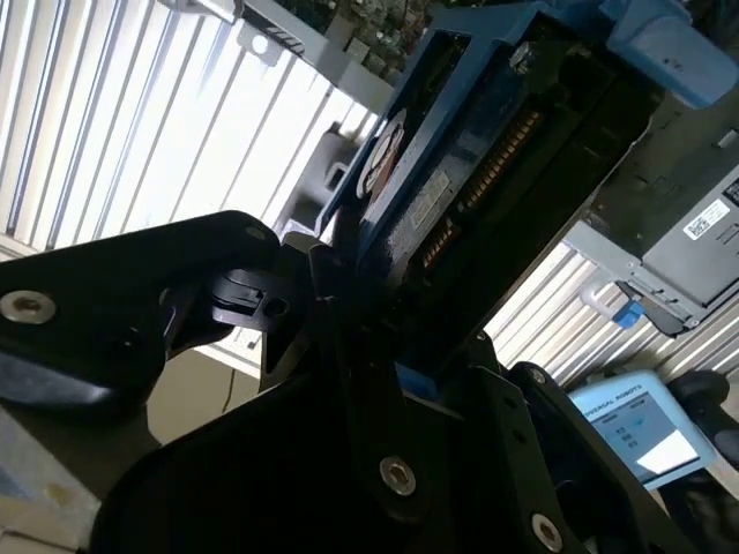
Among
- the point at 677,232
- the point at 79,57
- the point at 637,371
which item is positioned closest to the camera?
the point at 677,232

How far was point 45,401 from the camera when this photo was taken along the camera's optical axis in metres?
0.06

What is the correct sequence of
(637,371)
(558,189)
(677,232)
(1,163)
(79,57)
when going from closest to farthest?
1. (558,189)
2. (677,232)
3. (79,57)
4. (1,163)
5. (637,371)

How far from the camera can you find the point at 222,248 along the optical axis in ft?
0.31

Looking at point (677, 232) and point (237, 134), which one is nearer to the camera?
point (677, 232)

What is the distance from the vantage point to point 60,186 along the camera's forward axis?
0.45m

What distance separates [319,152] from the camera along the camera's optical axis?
428mm

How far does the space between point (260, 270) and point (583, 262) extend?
1.515ft

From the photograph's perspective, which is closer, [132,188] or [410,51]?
[410,51]

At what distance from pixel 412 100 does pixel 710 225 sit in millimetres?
242

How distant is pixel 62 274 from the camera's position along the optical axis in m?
0.07

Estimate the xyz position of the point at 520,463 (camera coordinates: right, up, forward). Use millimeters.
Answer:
(26, -31, 78)

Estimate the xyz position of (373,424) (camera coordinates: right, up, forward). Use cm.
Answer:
(0.0, -2.2, 7.0)

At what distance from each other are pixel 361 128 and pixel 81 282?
1.246 feet

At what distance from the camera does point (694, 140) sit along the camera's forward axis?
0.31m

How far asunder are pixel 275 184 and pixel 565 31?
384 mm

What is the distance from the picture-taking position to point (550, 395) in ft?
0.36

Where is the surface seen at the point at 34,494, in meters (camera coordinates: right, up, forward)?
(-0.043, -0.028, 0.058)

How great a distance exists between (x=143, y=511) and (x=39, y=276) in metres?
0.04

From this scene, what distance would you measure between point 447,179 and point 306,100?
0.34 metres

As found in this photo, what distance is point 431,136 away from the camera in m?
0.12

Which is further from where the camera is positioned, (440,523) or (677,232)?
(677,232)

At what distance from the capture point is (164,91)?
40.7 cm
